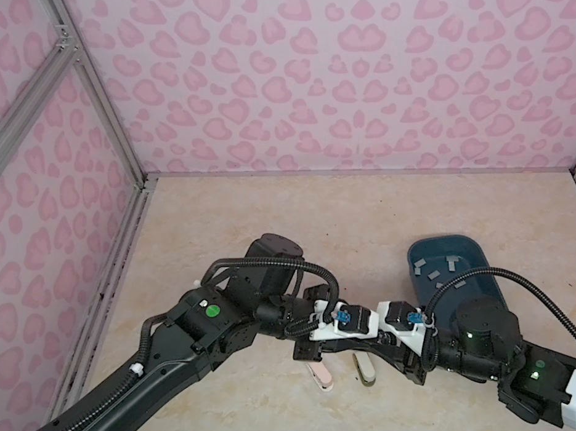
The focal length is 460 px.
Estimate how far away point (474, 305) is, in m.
0.585
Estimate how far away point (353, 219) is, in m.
1.143
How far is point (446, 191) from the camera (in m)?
1.193
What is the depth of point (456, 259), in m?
1.050
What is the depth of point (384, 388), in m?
0.872
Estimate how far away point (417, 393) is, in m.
0.866
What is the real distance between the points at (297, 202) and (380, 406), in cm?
53.6
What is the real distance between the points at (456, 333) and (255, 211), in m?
0.663
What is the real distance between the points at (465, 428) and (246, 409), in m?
0.401
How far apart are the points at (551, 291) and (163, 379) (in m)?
0.840
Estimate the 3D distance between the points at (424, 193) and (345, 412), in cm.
58.0
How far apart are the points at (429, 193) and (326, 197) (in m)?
0.267
